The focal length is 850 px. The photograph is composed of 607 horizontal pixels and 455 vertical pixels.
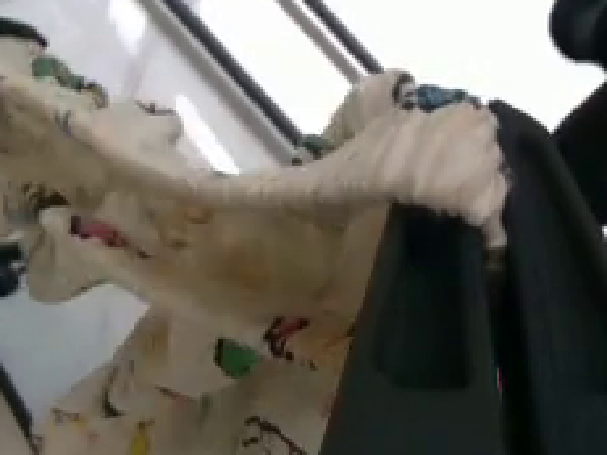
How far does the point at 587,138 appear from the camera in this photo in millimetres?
825

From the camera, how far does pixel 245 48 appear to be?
40.29 inches

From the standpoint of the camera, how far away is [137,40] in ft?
3.241

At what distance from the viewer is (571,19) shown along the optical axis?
0.820 meters

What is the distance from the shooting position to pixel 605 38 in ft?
2.627

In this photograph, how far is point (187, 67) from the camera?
1003mm

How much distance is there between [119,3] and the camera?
0.987 metres

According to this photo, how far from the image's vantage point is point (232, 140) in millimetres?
997

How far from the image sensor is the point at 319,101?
1033mm
